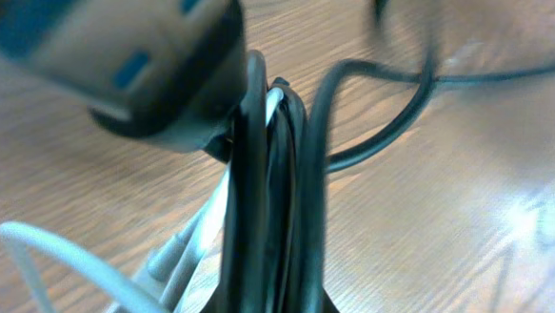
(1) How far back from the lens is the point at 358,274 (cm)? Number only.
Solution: 29.6
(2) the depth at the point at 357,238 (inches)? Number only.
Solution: 12.0
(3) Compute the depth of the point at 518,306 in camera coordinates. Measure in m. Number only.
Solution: 0.353
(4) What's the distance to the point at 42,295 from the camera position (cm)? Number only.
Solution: 21.1
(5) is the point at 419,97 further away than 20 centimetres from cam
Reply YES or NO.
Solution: YES
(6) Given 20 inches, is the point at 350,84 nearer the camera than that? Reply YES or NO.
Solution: YES
